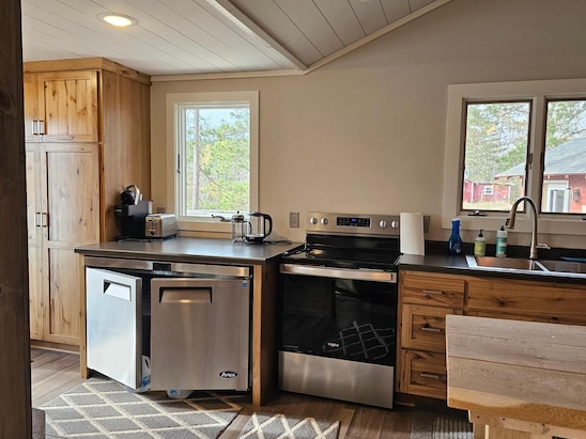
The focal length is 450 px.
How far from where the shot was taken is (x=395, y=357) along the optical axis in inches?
98.8

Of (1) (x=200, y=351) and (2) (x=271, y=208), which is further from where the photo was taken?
(2) (x=271, y=208)

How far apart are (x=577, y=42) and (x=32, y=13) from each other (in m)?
2.96

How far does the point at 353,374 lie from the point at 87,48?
257cm

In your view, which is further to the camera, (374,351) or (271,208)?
(271,208)

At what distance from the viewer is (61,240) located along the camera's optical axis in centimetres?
322

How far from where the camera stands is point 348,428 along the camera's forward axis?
7.63ft

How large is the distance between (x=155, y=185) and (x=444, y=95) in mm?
2234

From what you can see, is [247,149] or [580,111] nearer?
[580,111]

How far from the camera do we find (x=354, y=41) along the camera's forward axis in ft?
9.77

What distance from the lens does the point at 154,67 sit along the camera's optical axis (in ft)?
10.8

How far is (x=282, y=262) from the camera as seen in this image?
2656 millimetres

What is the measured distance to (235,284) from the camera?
252cm

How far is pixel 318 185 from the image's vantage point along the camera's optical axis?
10.5 feet

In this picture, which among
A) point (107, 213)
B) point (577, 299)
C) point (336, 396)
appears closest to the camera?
point (577, 299)

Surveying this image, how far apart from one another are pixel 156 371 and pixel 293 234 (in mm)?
1284

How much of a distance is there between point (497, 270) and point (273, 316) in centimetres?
128

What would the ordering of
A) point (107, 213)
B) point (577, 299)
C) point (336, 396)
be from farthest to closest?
point (107, 213)
point (336, 396)
point (577, 299)

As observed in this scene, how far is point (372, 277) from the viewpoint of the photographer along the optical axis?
2.47m

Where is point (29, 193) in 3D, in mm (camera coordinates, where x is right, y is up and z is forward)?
(-1878, 182, 3264)

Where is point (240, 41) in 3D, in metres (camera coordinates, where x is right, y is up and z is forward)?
(-0.31, 1.03, 2.64)

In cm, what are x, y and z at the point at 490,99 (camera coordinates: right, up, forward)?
(123, 75, 282)

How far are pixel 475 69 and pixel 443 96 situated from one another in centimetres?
24
